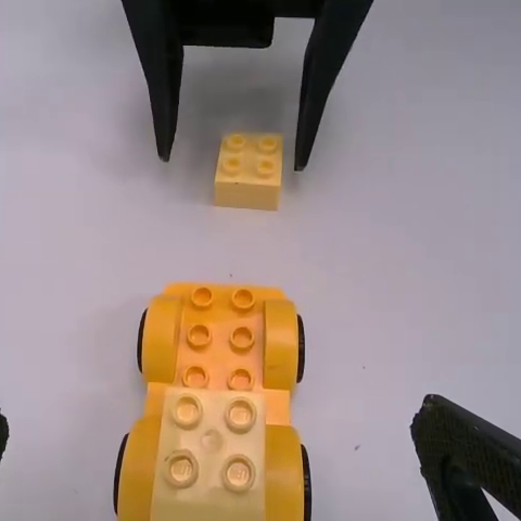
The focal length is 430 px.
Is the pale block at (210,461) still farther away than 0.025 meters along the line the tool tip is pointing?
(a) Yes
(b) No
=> (b)
